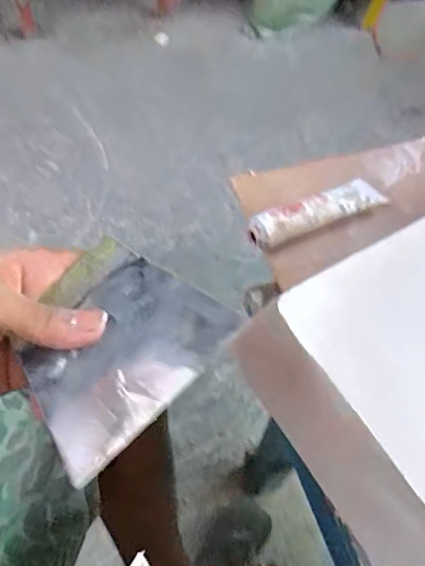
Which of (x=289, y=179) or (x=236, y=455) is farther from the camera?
(x=236, y=455)

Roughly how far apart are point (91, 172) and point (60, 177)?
0.336 ft

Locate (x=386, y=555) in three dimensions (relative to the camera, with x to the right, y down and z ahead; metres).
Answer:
(0.120, 0.188, 0.320)

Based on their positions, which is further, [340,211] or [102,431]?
[340,211]

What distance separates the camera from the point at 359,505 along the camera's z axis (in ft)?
1.081

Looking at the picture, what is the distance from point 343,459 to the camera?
31.9 centimetres

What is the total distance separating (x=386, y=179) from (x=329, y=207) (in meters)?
0.105

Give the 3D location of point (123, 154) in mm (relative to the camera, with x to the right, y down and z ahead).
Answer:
(-302, -437, 1740)

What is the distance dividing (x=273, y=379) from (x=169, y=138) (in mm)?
1515

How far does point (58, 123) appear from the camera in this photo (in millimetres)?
1834

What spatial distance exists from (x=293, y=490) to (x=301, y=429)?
778 millimetres

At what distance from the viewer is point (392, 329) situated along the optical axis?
36.1cm

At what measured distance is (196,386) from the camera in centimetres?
122.8

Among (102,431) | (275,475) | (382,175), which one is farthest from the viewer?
(275,475)

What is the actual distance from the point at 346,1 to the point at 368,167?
176.5 centimetres

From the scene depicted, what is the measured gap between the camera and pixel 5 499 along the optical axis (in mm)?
374

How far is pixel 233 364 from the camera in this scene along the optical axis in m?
1.189

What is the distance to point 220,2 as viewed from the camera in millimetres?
1964

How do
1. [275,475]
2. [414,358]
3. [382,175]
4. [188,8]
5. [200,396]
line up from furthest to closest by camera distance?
[188,8]
[200,396]
[275,475]
[382,175]
[414,358]

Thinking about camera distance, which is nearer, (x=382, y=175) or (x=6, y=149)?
(x=382, y=175)

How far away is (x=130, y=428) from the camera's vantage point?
0.237m

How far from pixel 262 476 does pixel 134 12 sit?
191.6 centimetres

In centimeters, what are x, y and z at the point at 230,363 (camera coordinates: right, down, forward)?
(4.5, 19.9, 119.7)
